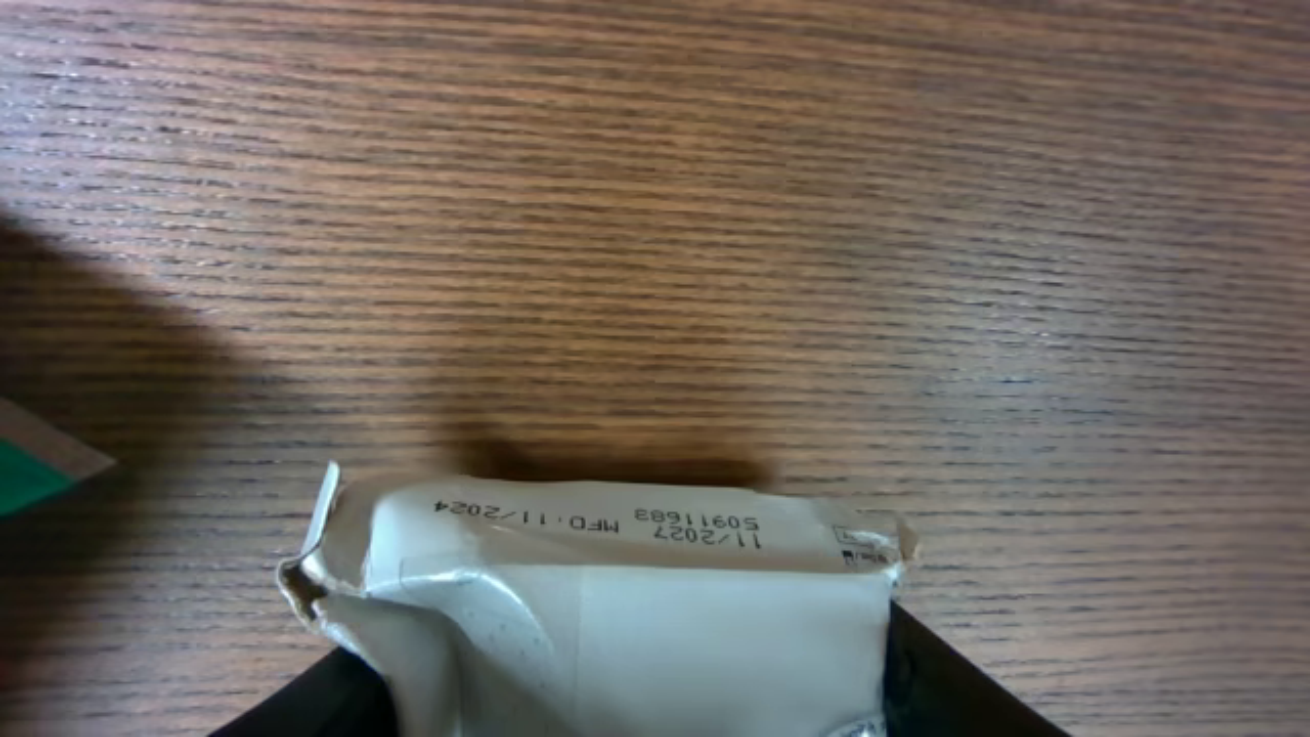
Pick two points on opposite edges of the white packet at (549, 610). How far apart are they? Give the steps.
True size ~ 6.9 cm
Opposite edges: (288, 596), (884, 630)
Size in pixels = sqrt((884 - 288)**2 + (630 - 596)**2) = 597 px
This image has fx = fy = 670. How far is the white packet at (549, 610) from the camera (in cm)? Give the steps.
Depth = focal length * true size / size in pixels = 670 * 6.9 / 597 = 7.7 cm
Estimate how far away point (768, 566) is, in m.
0.075
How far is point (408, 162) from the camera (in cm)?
9.2
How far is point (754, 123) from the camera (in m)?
0.096
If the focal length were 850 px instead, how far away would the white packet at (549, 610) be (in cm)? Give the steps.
Depth = focal length * true size / size in pixels = 850 * 6.9 / 597 = 9.8 cm
